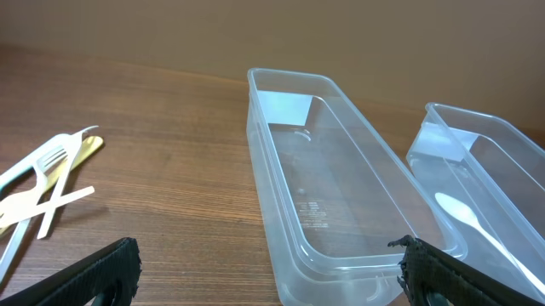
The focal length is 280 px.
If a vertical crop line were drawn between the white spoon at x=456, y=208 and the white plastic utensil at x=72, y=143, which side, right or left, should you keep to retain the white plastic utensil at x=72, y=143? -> Left.
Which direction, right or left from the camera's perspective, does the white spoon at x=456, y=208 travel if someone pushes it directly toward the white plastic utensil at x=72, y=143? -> Left.
